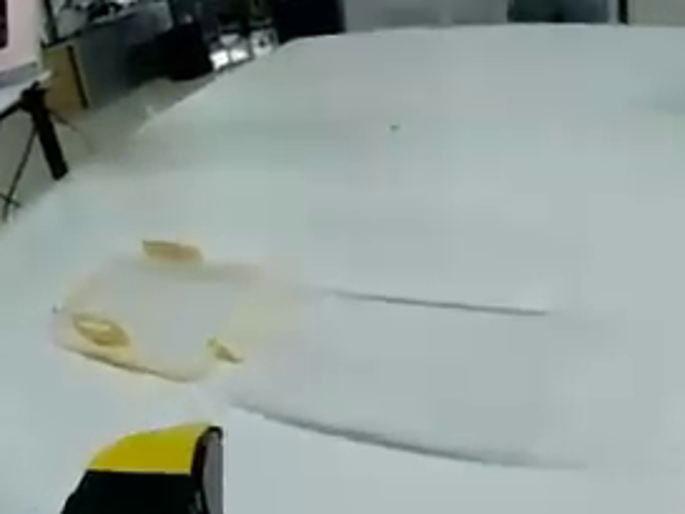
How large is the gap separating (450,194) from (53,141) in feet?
2.620

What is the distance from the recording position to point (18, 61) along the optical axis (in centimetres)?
68.4

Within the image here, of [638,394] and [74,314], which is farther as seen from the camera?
[74,314]

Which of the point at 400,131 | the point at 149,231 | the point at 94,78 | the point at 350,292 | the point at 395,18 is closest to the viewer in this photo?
the point at 350,292

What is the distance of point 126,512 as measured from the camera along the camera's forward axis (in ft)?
0.268

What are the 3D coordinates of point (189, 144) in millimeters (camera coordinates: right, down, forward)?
(-219, -152, 716)

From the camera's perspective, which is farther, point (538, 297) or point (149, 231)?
point (149, 231)

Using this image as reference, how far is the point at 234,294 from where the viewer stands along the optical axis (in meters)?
0.395

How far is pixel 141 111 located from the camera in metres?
4.060

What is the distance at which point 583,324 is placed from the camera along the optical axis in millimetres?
291

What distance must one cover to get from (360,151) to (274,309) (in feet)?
0.836

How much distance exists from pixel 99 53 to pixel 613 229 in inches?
208.11

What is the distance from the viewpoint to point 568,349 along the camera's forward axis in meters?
0.278

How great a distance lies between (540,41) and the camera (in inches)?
33.85

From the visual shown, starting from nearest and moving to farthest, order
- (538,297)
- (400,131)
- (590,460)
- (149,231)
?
(590,460) < (538,297) < (149,231) < (400,131)

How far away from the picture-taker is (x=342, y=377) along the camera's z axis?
304mm

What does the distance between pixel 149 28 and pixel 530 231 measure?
5.405m

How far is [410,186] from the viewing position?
1.559ft

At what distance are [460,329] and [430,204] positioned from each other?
158 mm

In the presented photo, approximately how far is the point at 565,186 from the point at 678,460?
0.273 metres

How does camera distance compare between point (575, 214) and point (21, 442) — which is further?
point (575, 214)

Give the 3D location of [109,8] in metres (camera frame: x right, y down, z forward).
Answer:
(-2.642, -2.536, 4.902)

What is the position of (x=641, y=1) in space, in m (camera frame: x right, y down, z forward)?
(1.542, -1.356, 2.250)
